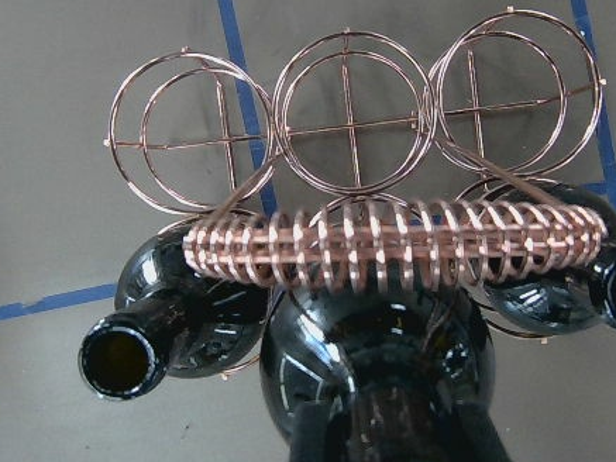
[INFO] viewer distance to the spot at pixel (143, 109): 0.46 m
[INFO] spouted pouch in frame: false
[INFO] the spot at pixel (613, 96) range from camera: 0.44 m
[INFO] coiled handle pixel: (396, 245)
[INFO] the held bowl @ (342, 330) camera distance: no held bowl visible
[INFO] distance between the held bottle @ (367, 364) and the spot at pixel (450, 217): 0.05 m
